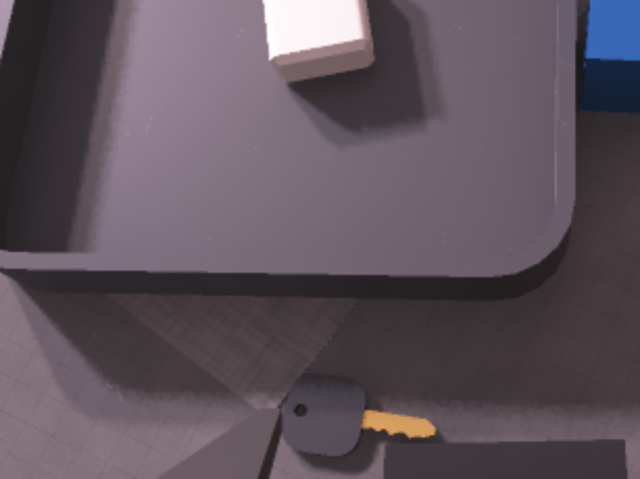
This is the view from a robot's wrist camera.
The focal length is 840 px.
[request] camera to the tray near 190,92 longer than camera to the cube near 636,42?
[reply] yes
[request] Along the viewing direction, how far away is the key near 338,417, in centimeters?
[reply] about 25 centimeters
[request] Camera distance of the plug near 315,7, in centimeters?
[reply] about 28 centimeters
